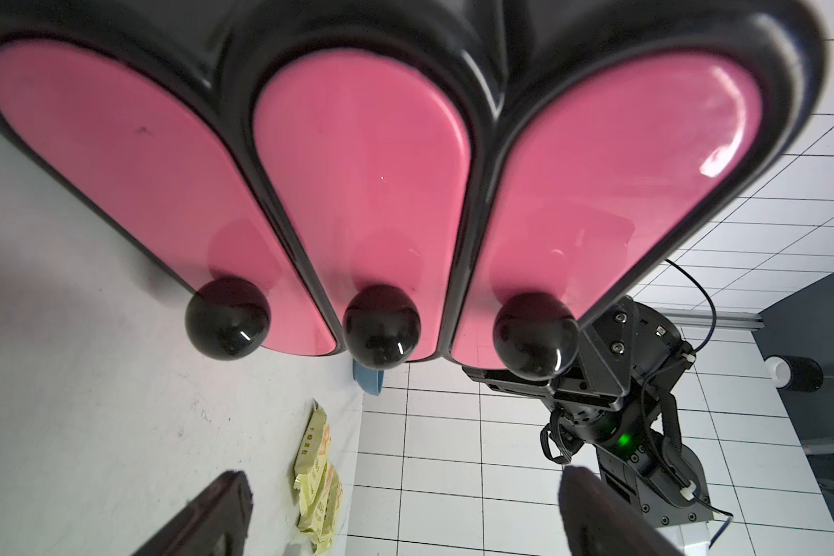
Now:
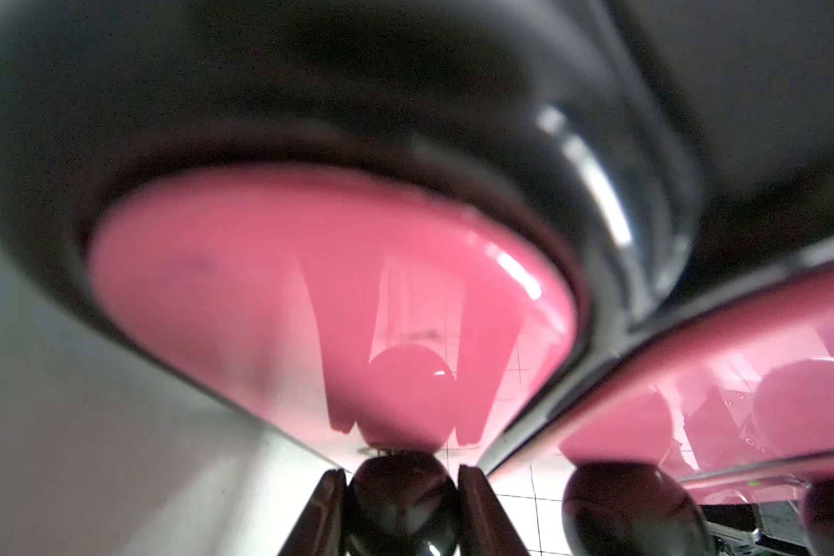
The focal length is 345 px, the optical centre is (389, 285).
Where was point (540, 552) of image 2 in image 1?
[479, 463]
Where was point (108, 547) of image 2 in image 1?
out of view
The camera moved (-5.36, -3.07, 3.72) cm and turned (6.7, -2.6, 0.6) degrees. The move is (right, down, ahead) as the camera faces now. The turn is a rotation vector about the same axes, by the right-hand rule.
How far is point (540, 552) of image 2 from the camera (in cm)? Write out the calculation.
Same point in image 1: (479, 463)
Lens distortion: small, but non-square pixels can throw off triangulation
Estimated depth ≈ 64.3 cm
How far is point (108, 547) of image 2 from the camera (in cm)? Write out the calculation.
Same point in image 1: out of view, so can't triangulate
Estimated depth ≈ 5.0 cm
